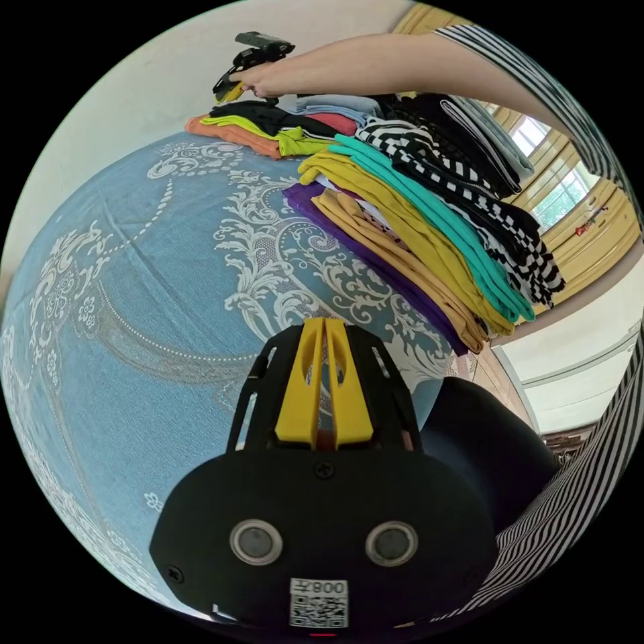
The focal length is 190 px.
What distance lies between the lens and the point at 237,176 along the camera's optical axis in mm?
269

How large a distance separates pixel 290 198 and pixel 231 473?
334 millimetres

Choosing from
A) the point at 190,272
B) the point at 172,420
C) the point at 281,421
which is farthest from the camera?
the point at 190,272

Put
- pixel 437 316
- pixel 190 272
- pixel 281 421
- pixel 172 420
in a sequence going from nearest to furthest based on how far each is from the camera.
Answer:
1. pixel 281 421
2. pixel 172 420
3. pixel 190 272
4. pixel 437 316

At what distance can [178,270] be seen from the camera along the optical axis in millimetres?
184

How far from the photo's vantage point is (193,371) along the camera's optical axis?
0.505 feet

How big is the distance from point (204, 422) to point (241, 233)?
0.766 feet

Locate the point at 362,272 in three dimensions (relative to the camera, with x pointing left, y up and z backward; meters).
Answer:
(-0.051, 0.077, -0.251)

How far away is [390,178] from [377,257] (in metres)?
0.108

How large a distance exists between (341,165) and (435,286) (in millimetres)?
214

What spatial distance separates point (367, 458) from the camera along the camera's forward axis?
4.9 cm

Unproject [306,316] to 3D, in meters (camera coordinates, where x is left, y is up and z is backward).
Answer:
(0.022, 0.013, -0.207)

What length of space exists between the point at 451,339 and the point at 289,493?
283 millimetres

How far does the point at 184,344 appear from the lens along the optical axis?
0.160 m

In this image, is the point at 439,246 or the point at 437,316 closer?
the point at 439,246

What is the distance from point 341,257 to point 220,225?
0.181 m

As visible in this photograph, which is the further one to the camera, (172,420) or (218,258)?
(218,258)

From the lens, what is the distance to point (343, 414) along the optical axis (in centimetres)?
6.8

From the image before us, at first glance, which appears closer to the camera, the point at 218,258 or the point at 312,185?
the point at 218,258

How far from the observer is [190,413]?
5.48 inches

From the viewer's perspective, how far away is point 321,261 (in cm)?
24.1

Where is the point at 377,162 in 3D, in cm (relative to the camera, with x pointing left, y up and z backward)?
(-6.6, 21.1, -17.9)

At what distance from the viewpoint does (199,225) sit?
21.2cm
